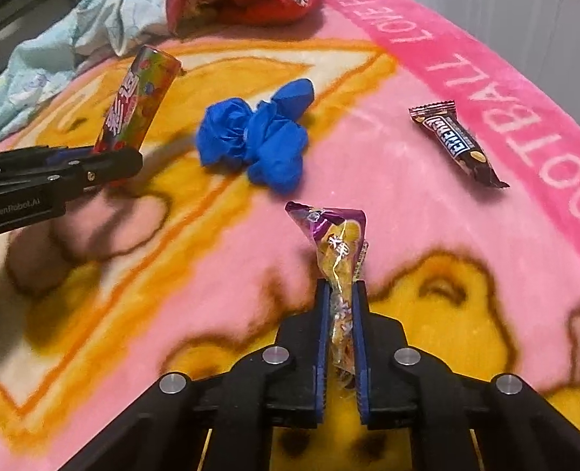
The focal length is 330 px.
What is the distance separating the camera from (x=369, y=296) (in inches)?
5.61

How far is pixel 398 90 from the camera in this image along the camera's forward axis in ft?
0.745

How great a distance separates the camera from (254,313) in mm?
148

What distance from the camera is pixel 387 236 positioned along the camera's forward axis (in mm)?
158

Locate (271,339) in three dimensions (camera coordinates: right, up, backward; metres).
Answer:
(-0.009, -0.045, -0.140)

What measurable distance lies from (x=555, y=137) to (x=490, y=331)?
0.532 ft

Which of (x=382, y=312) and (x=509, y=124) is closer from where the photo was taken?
(x=382, y=312)

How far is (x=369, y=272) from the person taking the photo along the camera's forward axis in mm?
149

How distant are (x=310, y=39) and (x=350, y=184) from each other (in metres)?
0.218

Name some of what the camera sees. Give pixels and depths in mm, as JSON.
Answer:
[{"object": "flat dark chocolate bar wrapper", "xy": [456, 141], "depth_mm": 166}, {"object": "crumpled blue glove", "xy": [257, 136], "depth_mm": 180}]

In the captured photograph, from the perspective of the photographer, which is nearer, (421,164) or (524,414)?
(524,414)

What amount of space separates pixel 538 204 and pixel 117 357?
24.3 centimetres

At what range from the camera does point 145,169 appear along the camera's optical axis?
0.225 meters

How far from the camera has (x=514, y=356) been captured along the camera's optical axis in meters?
0.110

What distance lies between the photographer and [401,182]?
175 mm

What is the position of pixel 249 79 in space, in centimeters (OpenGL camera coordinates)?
(-4.0, 13.8, -27.2)

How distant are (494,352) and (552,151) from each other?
151 mm

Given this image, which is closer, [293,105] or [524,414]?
[524,414]
